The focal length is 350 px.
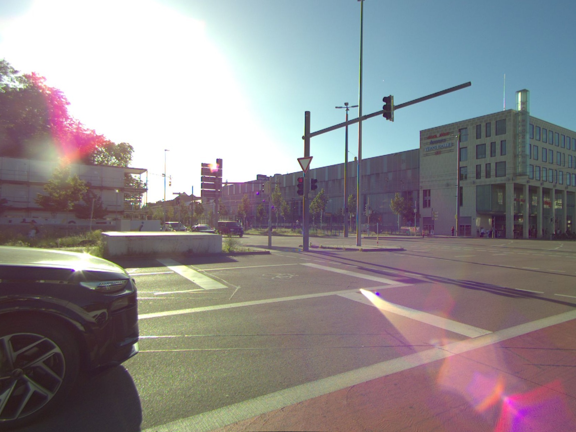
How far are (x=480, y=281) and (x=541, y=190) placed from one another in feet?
265

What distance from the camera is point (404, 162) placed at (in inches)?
3032

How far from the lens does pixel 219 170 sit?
33.4 m

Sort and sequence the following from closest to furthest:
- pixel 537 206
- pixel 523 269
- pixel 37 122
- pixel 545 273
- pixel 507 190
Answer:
pixel 545 273 → pixel 523 269 → pixel 37 122 → pixel 507 190 → pixel 537 206

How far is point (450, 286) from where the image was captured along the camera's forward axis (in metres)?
7.77

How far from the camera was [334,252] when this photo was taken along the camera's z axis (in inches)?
569

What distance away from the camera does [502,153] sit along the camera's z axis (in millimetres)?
60773

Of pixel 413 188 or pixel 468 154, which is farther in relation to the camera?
pixel 413 188

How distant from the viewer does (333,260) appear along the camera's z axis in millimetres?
12075

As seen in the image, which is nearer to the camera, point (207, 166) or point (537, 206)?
point (207, 166)

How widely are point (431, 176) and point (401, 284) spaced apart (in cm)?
6938

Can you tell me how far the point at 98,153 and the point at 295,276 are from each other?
62.7 metres

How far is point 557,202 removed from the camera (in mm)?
70210

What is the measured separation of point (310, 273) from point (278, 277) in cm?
98

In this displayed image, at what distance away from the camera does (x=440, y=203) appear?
69.8 meters

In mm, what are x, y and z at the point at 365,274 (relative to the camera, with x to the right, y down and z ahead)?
(1961, 1444, 9020)

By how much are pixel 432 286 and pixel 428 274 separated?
164cm

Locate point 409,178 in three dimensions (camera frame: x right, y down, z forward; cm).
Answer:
(2592, -778, 7589)

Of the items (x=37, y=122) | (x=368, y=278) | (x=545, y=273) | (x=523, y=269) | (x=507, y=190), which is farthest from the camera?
(x=507, y=190)

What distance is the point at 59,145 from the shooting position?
4966cm

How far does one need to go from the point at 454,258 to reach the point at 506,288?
614 centimetres

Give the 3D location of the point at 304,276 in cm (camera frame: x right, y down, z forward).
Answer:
(40, 141, 855)

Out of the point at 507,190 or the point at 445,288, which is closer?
the point at 445,288
